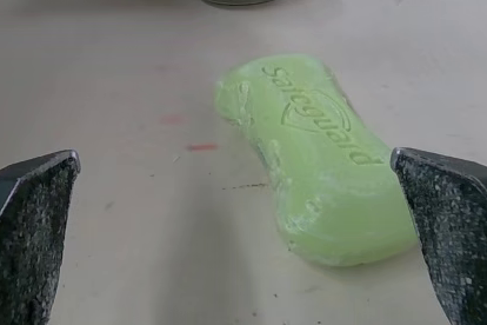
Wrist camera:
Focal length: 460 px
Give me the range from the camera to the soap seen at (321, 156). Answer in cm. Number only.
14.5

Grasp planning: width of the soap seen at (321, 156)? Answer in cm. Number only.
3.9

